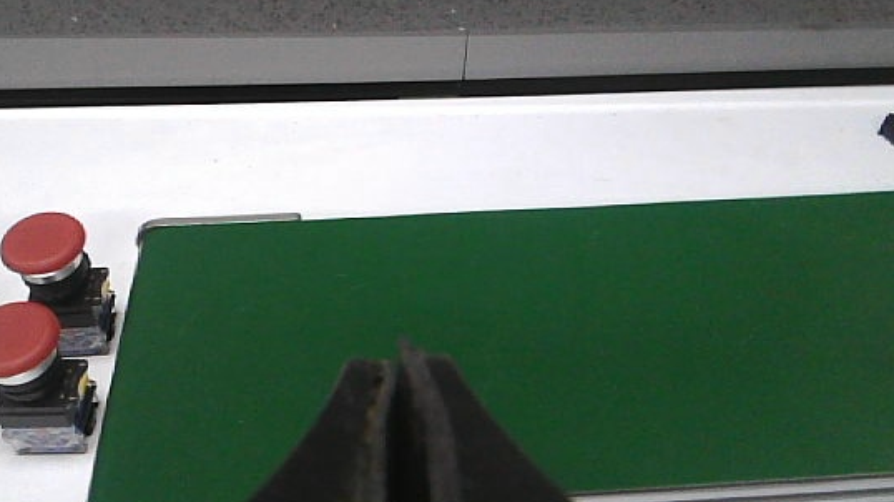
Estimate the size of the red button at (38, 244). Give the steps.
Physical size ≈ 3.7 cm
Edge pixels: (0, 244), (83, 244)
Apparent size = 83 − 0 = 83 px
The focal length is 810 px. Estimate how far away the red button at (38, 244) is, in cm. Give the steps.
Depth = focal length × physical size ÷ apparent size = 810 × 3.7 ÷ 83 = 36.1 cm
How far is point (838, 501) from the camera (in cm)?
31.3
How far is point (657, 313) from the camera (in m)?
0.357
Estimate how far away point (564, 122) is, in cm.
55.9
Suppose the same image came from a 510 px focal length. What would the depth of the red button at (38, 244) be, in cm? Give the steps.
Depth = focal length × physical size ÷ apparent size = 510 × 3.7 ÷ 83 = 22.7 cm
